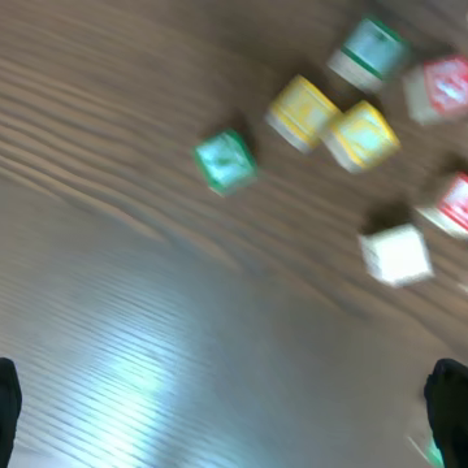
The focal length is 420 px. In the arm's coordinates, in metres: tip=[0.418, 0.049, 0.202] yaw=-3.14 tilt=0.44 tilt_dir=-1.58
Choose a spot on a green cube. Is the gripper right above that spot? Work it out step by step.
Green cube: at (225, 160)
Going straight down, the gripper lands at: (214, 276)
Gap right in the picture ≈ 0.005 m
Gap up in the picture ≈ 0.078 m
Picture right, in the arm's axes = (cos(yaw), sin(yaw)) = (cos(-3.14), sin(-3.14)) = (-1.000, -0.002)
Picture up, in the arm's axes = (-sin(yaw), cos(yaw)) = (0.002, -1.000)
Move = gap right × picture right + gap up × picture up = 0.005 × (-1.000, -0.002) + 0.078 × (0.002, -1.000) = (-0.005, -0.078) m
Goal = tip + move = (0.418, 0.049) + (-0.005, -0.078) = (0.413, -0.029) m
Distance to move = √((-0.005)² + (-0.078)²) = 0.078 m
Lined up (within 0.02 m)? 0.078 ≥ 0.02, so no
